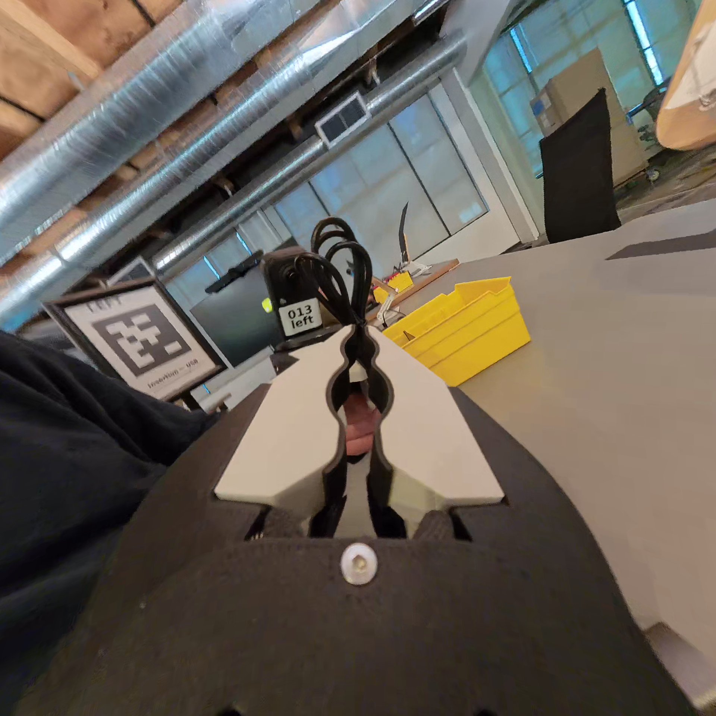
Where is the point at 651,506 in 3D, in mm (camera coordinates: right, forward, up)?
(177, 181, -89)

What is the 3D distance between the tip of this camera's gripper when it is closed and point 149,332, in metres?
0.784

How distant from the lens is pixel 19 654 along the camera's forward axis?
170mm

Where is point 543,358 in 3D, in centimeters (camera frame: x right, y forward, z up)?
(24.0, 38.9, -0.1)

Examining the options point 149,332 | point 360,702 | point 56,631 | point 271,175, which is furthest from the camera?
point 271,175

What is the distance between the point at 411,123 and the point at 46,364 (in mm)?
5846

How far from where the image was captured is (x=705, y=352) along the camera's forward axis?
25.4 cm

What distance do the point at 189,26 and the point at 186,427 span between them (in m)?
2.890

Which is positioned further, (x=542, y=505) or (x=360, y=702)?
(x=542, y=505)

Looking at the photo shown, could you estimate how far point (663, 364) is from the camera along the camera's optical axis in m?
0.267

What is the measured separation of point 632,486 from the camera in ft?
0.645

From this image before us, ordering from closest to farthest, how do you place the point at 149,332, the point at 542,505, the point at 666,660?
the point at 542,505
the point at 666,660
the point at 149,332

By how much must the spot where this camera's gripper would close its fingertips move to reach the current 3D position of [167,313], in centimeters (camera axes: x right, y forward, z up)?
(-50.2, 63.9, 10.3)

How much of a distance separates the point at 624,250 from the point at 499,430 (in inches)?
26.72

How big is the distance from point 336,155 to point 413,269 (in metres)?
3.396

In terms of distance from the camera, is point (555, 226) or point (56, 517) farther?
point (555, 226)

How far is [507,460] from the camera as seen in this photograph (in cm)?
7.2

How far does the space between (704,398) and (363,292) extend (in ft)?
0.877

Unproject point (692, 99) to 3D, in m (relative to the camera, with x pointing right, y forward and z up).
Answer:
(0.248, 0.223, 0.192)

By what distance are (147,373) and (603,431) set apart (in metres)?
0.832

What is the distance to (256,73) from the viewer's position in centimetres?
269.3

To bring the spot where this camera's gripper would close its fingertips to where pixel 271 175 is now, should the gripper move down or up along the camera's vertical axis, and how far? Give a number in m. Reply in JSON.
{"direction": "up", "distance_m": 2.538}

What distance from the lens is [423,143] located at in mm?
4765

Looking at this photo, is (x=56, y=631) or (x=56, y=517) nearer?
(x=56, y=631)

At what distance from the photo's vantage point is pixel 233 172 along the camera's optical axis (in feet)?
14.518

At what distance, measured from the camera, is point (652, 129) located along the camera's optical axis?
12.833 ft

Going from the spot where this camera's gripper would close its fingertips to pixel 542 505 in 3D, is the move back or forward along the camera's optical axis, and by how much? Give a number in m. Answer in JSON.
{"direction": "back", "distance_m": 0.090}
